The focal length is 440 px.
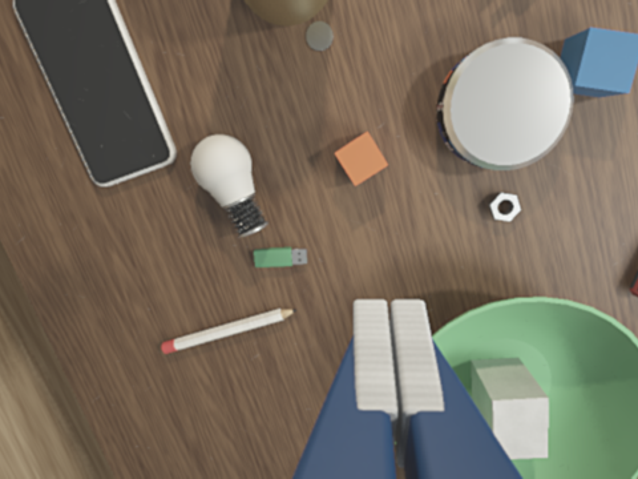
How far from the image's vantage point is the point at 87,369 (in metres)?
0.398

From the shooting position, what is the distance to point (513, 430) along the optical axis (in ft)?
1.017

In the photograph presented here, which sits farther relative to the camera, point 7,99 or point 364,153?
point 7,99

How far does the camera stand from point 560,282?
1.136ft

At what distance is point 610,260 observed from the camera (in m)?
0.339

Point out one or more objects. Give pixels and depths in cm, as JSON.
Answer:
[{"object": "cube", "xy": [360, 159], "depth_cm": 31.0}, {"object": "coin", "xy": [319, 36], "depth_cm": 31.7}, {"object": "nut", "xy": [509, 212], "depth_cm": 33.0}, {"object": "bulb", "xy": [229, 180], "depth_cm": 31.0}, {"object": "plug", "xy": [279, 257], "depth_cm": 35.1}, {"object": "can", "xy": [505, 104], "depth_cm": 28.6}]

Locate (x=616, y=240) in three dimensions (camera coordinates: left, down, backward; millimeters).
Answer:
(-231, 1, -335)

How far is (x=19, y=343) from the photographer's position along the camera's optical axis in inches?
24.03

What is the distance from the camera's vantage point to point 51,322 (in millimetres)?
390

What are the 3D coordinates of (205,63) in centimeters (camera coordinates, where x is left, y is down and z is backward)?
(8.4, -13.0, -33.0)

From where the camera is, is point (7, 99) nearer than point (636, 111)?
No

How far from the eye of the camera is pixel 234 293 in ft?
1.214

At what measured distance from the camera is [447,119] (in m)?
0.294

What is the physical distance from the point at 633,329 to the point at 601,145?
0.153 m

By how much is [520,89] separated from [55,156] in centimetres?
34.8

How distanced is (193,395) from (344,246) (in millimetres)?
192

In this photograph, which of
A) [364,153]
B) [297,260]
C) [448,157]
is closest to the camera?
[364,153]

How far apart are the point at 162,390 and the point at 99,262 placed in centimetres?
12.5
